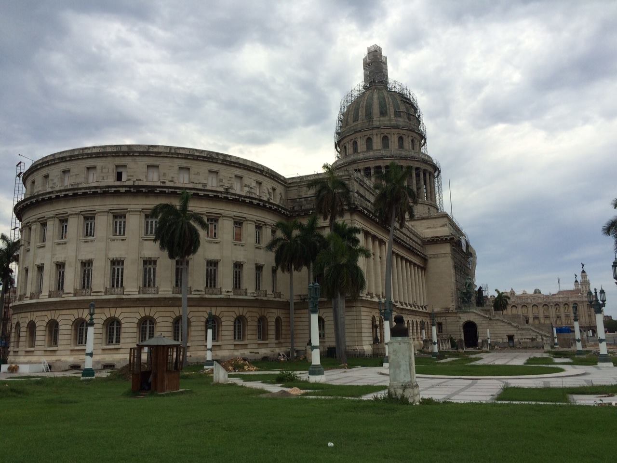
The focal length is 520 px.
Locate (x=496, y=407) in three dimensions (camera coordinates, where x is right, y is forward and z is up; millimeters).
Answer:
(5469, 15062, -5119)

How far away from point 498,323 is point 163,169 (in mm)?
56525

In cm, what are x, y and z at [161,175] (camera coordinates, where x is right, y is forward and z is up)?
(-1390, 4909, 532)

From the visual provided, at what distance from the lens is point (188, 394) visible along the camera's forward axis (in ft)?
70.9

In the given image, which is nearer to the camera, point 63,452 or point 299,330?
point 63,452

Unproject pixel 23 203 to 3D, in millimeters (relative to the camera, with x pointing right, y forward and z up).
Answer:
(-28137, 51156, 2735)

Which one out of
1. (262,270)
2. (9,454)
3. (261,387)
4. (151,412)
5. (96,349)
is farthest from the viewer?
(262,270)

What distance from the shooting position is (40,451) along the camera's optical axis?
397 inches

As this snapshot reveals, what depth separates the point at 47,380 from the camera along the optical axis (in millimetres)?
29531

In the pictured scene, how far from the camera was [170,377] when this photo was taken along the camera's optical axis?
22141 millimetres

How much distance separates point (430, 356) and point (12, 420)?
47456mm

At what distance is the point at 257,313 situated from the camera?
5250 cm

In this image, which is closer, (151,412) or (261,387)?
(151,412)

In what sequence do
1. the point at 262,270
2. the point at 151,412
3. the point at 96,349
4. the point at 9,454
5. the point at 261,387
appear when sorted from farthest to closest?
the point at 262,270 → the point at 96,349 → the point at 261,387 → the point at 151,412 → the point at 9,454

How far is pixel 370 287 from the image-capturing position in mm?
60062

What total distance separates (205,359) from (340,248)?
16.1 meters

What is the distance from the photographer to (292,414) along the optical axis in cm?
1444

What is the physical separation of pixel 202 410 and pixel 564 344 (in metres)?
76.2

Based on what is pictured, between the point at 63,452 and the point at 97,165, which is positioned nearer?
the point at 63,452

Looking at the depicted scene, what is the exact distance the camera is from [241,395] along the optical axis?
788 inches

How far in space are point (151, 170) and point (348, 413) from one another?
131 ft

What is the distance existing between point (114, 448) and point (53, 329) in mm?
41637

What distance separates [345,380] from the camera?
28156mm
